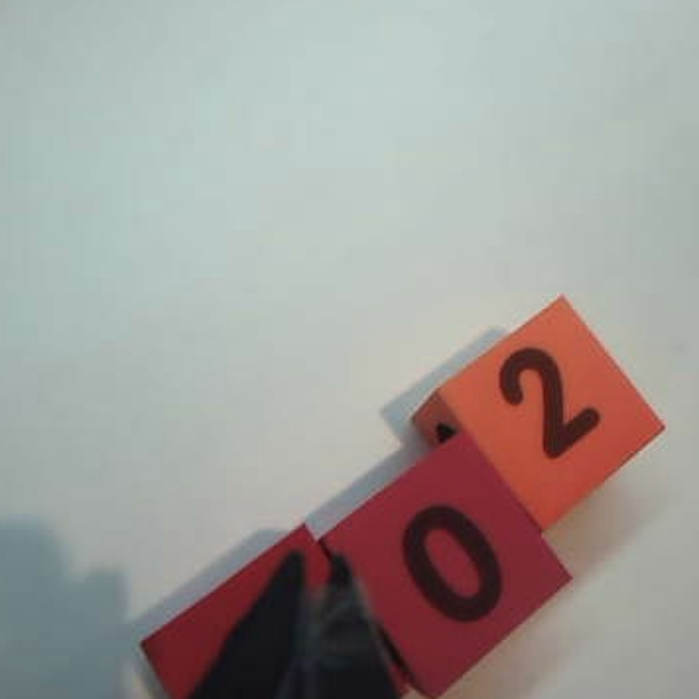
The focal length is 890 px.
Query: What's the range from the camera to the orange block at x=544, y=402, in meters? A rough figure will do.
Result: Approximately 0.26 m
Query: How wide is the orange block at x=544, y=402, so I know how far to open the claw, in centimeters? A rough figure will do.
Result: Approximately 5 cm
